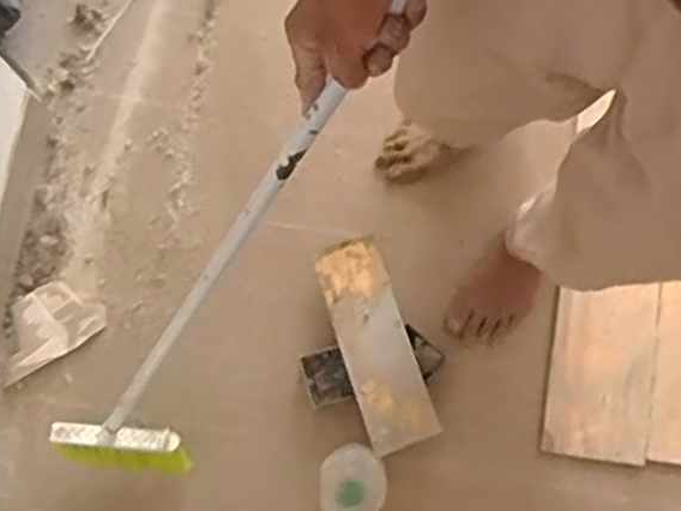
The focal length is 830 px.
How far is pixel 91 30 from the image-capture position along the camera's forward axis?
1.239m

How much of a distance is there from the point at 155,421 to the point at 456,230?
0.494 metres

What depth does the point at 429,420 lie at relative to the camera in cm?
106.9

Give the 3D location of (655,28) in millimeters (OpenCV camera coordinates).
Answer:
(155, -112, 403)

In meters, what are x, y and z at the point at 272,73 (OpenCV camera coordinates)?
(-0.099, -0.267, 1.219)

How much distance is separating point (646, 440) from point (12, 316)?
87.8 centimetres

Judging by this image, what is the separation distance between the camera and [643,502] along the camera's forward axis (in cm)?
109.8

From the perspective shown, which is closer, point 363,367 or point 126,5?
point 363,367

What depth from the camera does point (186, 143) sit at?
1204mm

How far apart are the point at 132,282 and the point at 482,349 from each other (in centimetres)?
49.5

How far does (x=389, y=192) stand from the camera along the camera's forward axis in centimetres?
119.2

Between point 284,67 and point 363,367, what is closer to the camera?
point 363,367

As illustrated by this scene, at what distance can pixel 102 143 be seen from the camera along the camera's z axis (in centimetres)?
120.6

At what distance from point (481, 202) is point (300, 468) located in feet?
1.488

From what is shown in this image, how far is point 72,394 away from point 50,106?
41.5 centimetres

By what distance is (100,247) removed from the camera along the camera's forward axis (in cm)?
117.1

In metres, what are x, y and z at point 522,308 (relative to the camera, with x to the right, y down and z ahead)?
(0.254, 0.075, 1.153)

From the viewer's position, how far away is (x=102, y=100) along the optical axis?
48.05 inches

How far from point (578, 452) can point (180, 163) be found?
2.249 feet

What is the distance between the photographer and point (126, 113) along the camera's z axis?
121.6 cm
